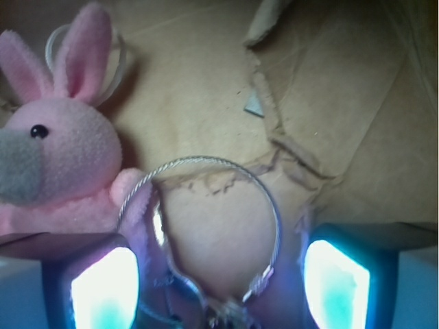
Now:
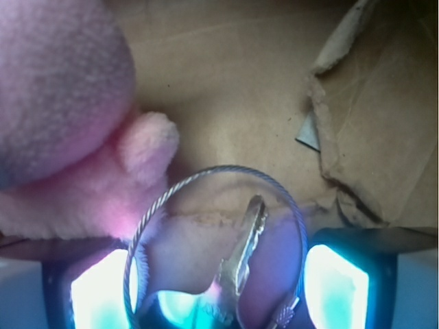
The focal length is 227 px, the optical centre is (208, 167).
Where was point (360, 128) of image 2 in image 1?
[302, 94]
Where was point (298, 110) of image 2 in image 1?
[246, 83]
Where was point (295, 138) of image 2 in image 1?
[244, 108]
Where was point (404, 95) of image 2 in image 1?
[347, 59]
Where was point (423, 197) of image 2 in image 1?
[370, 152]
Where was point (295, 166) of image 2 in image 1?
[243, 133]
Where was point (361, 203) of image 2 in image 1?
[304, 161]
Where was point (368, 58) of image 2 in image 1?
[308, 29]
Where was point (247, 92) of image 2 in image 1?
[201, 73]
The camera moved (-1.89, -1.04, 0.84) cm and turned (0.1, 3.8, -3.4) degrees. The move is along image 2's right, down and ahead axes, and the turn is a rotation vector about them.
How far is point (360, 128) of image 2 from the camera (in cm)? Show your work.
Match in image 1: (302, 94)
Lens distortion: too large to triangulate
Estimated depth: about 6.7 cm
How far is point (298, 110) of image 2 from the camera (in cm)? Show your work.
Match in image 1: (246, 83)
Lens distortion: small
With the camera's turn undone = (246, 83) rotated by (-0.1, -3.8, 3.4) degrees = (235, 86)
Disparity in x = 235 - 298 = -63 px
Pixels from centre = 235 - 208 = 27 px
Depth = (focal length * move right - pixels from centre * move ahead) / disparity = (227 * (-1.89) - 27 * 0.84) / (-63) = (-429.03 - 22.68) / (-63) = -451.71 / (-63) = 7.2 cm
